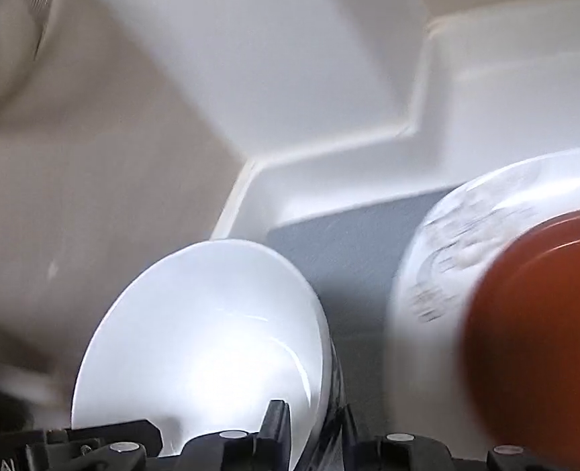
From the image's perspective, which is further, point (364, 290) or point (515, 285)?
point (364, 290)

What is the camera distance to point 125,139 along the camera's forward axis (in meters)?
0.32

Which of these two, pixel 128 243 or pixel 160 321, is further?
pixel 128 243

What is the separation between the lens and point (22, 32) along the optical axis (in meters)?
0.23

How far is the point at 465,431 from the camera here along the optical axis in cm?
21.9

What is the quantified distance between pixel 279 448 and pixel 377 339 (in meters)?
0.21

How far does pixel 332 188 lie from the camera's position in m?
0.40

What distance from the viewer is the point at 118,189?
0.31 meters

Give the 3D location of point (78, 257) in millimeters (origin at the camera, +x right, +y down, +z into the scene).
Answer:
(-129, 10, 284)

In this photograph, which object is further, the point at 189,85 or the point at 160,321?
the point at 189,85

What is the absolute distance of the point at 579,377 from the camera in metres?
0.21

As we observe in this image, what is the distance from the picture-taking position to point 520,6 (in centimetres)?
36.8

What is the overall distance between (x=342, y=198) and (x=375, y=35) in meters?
0.13

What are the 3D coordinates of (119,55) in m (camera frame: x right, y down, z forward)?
(-0.120, -0.129, 0.321)

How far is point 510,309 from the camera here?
0.25m

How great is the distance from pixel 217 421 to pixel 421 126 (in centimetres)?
26.4

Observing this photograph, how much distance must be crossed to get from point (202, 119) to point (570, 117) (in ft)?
0.95
